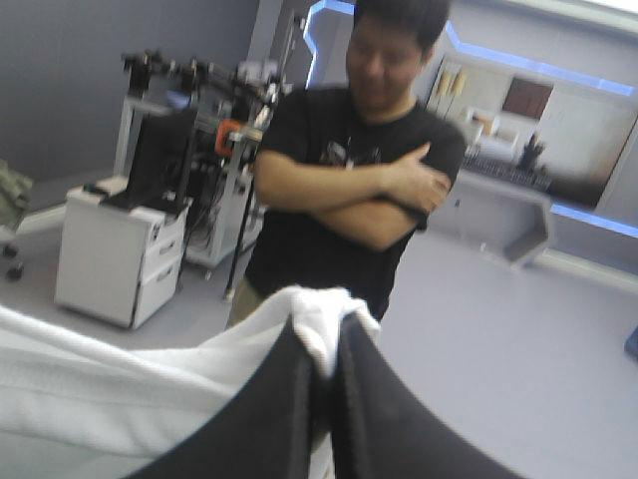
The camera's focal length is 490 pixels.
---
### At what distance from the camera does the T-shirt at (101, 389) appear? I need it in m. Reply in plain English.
From the lens, the T-shirt at (101, 389) is about 0.13m away.

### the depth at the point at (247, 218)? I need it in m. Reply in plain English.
As far as I can tell, the point at (247, 218) is 3.01m from the camera.

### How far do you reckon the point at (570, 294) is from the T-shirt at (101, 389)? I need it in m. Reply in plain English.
As the crow flies, the point at (570, 294) to the T-shirt at (101, 389) is 4.88m.

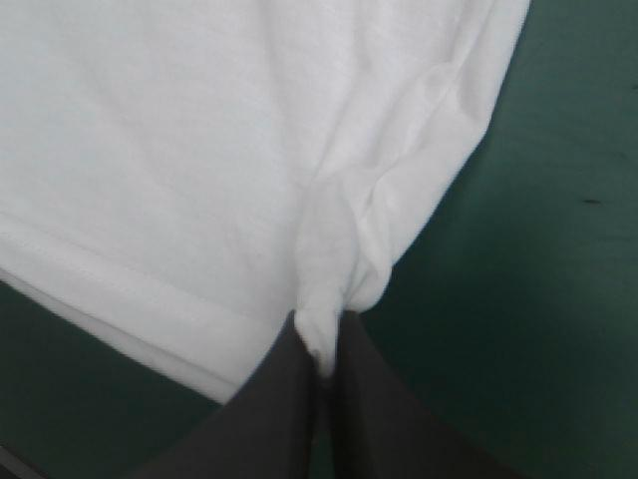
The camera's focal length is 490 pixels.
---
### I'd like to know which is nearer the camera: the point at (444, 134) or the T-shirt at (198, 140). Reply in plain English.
The nearer to the camera, of the point at (444, 134) and the T-shirt at (198, 140), is the point at (444, 134).

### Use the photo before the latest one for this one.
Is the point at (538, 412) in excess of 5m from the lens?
no

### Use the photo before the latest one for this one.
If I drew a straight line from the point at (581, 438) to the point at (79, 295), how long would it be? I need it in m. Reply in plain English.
The segment joining the point at (581, 438) and the point at (79, 295) has a length of 2.45m.

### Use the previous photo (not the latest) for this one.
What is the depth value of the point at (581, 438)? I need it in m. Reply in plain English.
The point at (581, 438) sits 2.36m from the camera.

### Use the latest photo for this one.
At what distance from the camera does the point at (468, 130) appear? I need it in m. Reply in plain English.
Looking through the camera, the point at (468, 130) is about 0.15m away.

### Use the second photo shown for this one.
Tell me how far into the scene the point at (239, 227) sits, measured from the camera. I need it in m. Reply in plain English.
Along the camera's viewing axis, the point at (239, 227) is 0.17m out.

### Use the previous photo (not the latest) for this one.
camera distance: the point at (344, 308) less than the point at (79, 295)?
yes

